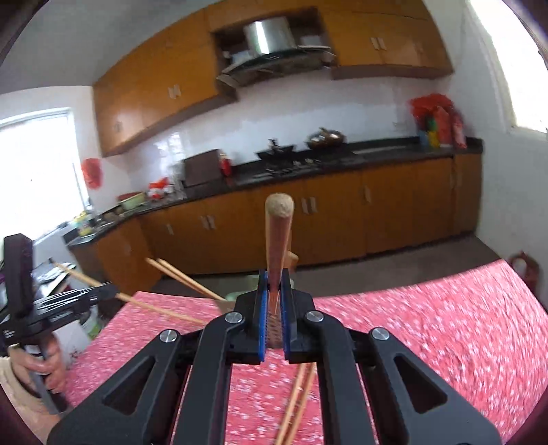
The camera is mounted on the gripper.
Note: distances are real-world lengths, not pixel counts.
the spot at (237,67) / the spot at (260,354) distance:
5.5 feet
straight-line distance the spot at (257,75) to the spot at (161,283):
6.9 feet
the spot at (317,160) distance from lens:
5.0 feet
camera range to the spot at (189,220):
5.3 feet
measured depth of the spot at (374,109):
5.2 feet
the spot at (260,354) z-depth:
0.2 feet
the spot at (237,67) depth value:
4.0 feet
nearer of the spot at (161,283) and the spot at (257,75):
the spot at (257,75)
